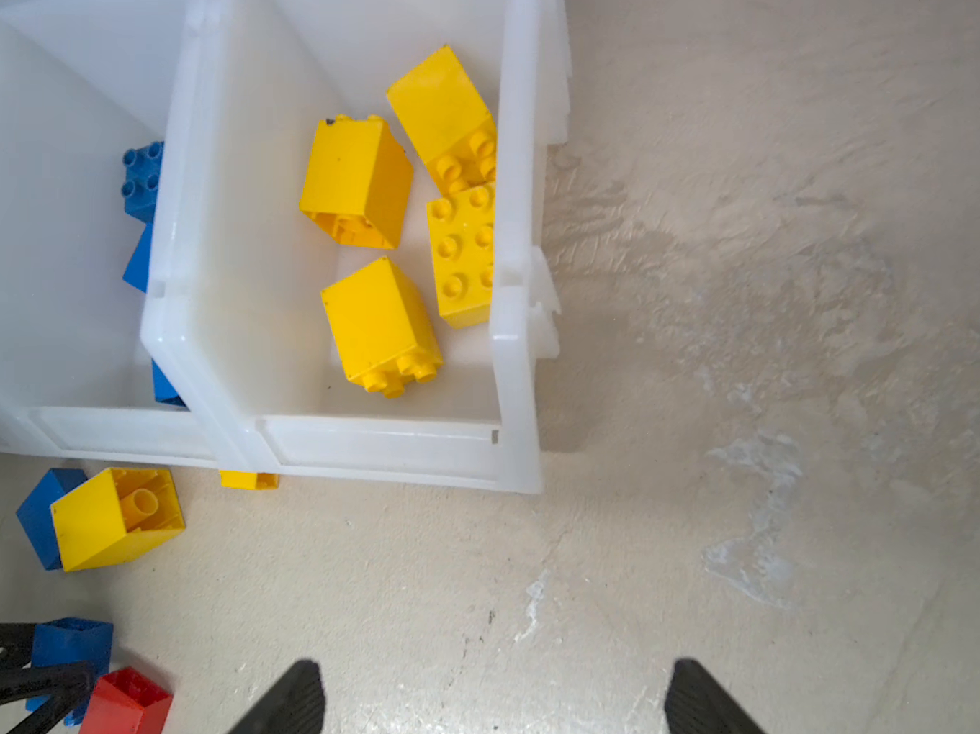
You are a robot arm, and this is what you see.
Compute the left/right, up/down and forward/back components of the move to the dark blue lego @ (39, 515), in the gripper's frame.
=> Left 23.3 cm; down 6.8 cm; forward 14.4 cm
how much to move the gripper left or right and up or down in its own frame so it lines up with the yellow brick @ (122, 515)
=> Left 16.5 cm; down 4.8 cm
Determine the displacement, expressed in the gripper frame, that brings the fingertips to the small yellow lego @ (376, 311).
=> Left 4.4 cm; up 3.6 cm; forward 12.7 cm
